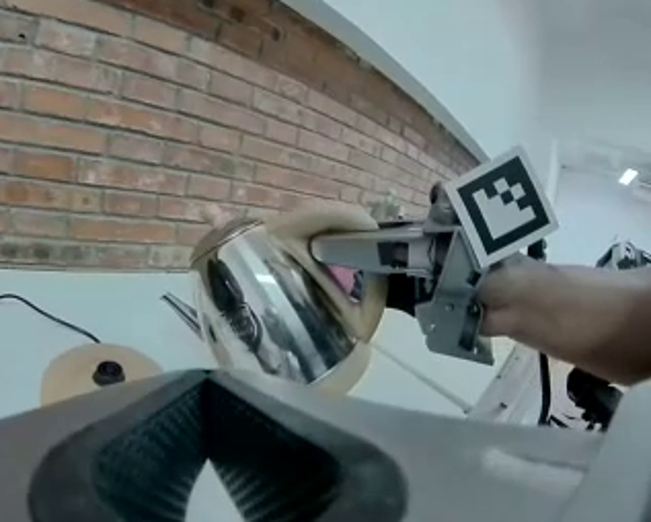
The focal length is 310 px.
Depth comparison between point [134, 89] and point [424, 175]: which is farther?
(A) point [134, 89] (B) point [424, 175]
B
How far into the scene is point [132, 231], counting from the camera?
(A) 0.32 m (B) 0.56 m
B
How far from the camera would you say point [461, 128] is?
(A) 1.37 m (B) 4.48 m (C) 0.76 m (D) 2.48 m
A
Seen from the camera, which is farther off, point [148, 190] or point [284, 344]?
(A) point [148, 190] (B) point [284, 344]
A
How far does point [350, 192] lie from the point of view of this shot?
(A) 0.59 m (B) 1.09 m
B
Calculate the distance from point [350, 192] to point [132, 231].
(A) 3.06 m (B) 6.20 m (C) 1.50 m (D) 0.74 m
D
